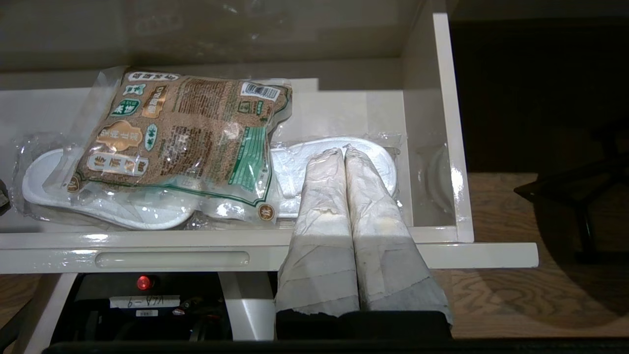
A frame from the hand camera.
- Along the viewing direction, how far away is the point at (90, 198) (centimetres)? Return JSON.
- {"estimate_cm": 40.5}
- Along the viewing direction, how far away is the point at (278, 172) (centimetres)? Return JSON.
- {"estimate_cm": 41.3}
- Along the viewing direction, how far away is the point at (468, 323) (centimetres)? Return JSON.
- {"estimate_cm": 76.8}
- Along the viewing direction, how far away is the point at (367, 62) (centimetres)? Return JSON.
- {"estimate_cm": 48.1}
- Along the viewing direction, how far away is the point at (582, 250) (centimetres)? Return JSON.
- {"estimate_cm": 79.6}
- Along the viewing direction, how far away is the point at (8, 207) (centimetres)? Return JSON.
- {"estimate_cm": 45.0}
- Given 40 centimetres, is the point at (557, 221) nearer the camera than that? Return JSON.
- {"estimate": false}
